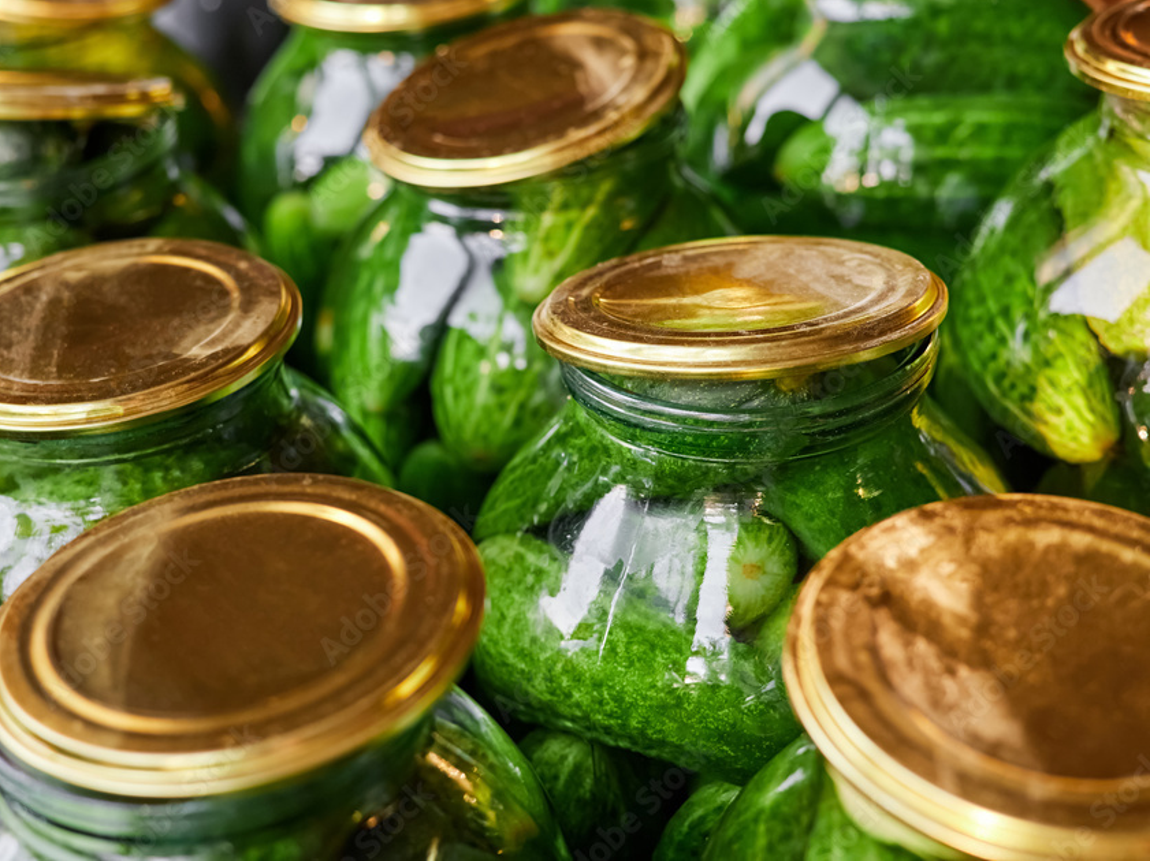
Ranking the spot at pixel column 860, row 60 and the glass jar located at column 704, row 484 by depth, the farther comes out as the spot at pixel column 860, row 60.
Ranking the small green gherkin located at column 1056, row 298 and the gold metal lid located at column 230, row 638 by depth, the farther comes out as the small green gherkin.
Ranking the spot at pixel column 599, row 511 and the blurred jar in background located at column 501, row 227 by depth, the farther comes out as the blurred jar in background located at column 501, row 227.
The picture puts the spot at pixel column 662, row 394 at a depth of 0.382 metres.
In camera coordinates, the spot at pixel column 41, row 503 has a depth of 0.418 metres.
